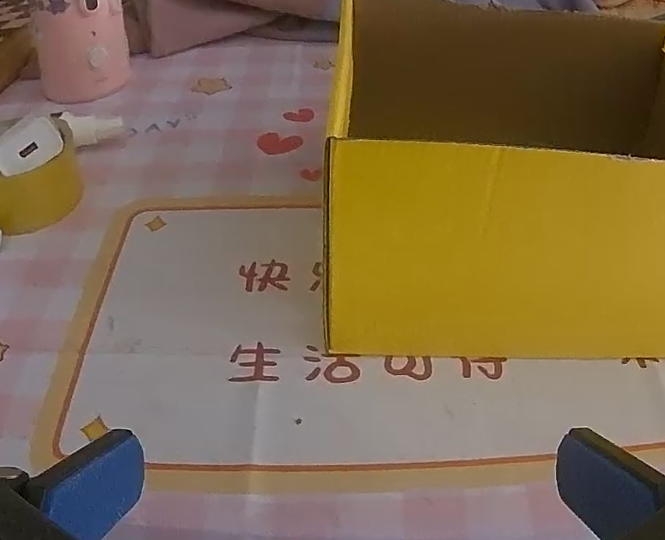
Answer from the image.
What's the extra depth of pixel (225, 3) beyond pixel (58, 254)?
25.7 cm
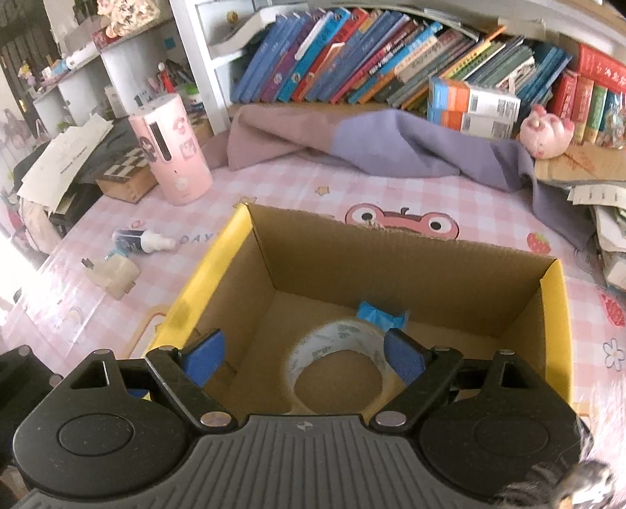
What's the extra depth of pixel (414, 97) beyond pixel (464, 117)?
5.9 cm
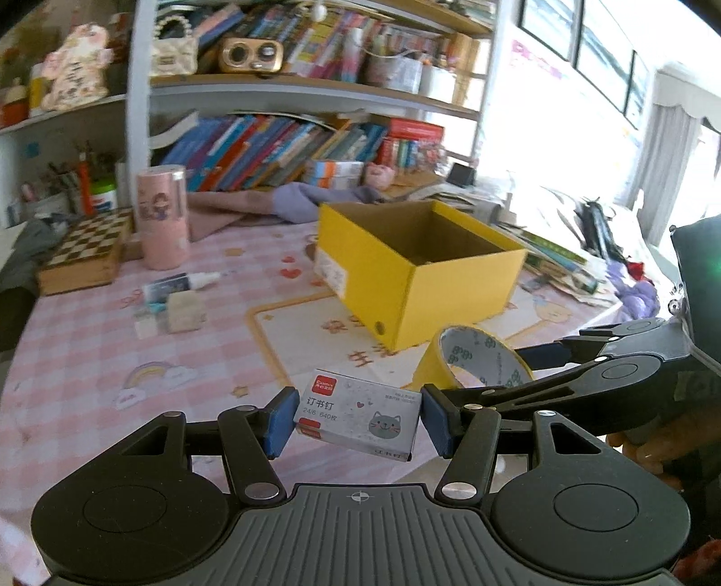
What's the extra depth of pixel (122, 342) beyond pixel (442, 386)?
13.9 cm
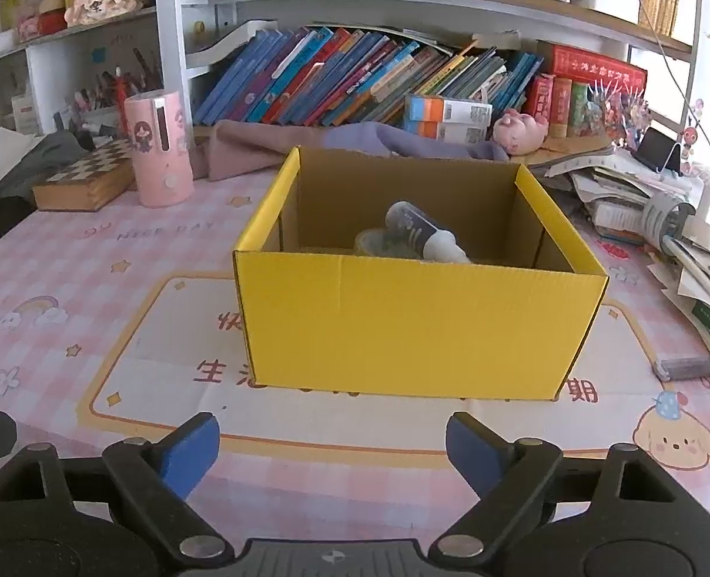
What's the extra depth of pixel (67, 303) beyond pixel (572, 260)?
9.8 cm
